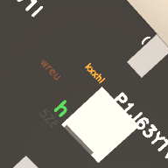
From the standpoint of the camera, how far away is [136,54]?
18.5cm

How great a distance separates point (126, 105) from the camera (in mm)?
188

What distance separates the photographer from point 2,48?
0.182 metres

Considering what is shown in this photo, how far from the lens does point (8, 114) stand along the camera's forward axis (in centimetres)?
18.6

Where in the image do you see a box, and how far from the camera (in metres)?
[40, 128], 0.188 metres
